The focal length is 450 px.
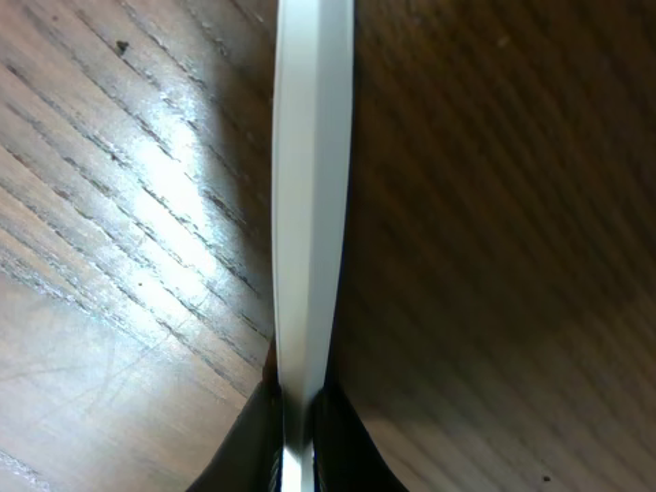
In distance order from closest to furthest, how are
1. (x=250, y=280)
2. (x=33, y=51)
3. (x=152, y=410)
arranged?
(x=33, y=51) → (x=250, y=280) → (x=152, y=410)

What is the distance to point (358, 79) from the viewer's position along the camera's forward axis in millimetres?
63

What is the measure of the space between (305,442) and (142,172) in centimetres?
6.3

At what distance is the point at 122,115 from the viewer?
6.6cm

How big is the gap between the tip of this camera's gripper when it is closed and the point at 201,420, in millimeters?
24

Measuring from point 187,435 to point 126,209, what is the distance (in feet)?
0.202

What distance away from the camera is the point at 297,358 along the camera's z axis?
0.086 meters

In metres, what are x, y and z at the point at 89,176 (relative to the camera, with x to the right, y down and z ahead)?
(-0.040, -0.012, 0.071)

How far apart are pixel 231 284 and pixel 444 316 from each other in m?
0.040

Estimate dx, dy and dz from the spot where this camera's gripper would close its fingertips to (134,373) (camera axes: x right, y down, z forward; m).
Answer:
(-0.035, -0.006, 0.001)

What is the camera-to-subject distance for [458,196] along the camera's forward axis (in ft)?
0.236

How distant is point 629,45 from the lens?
6.1 centimetres

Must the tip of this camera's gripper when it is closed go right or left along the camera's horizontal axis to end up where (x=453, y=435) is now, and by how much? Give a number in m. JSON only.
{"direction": "right", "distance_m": 0.036}

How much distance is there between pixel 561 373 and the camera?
0.299 ft

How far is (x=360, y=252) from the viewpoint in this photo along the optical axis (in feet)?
0.255

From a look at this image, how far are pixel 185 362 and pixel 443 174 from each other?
65 mm

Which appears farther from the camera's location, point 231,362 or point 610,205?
point 231,362

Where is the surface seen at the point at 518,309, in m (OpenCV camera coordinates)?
(0.034, 0.012, 0.083)

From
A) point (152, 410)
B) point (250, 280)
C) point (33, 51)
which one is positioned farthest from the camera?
point (152, 410)

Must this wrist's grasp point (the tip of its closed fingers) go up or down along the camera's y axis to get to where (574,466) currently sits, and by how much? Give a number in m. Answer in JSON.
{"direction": "down", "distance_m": 0.017}

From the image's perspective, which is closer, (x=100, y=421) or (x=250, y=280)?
(x=250, y=280)

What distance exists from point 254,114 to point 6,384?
90 mm

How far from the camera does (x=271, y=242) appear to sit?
0.253 ft

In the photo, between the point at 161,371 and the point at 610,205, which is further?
the point at 161,371

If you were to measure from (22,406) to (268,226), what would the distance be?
8.2cm

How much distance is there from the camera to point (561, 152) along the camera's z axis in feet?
0.223

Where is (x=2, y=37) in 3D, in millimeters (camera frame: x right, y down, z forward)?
(-47, -30, 60)
